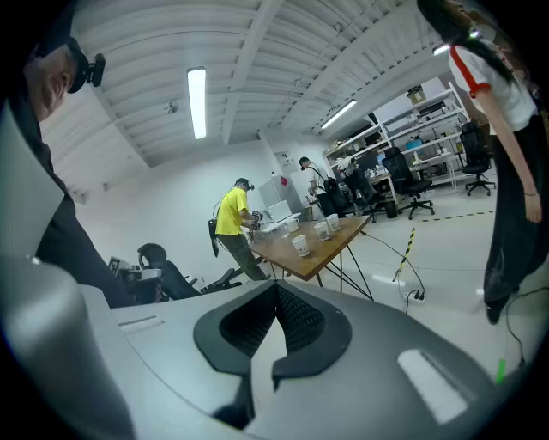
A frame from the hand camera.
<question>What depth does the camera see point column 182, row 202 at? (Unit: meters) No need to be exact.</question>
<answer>2.16</answer>
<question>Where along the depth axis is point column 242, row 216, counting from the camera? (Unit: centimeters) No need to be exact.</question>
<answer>155</answer>
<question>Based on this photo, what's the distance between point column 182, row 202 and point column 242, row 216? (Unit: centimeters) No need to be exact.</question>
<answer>154</answer>
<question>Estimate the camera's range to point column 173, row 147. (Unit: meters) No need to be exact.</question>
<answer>2.01</answer>
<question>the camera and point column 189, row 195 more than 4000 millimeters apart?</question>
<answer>no</answer>
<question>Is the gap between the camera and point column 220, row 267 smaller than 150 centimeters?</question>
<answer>no</answer>
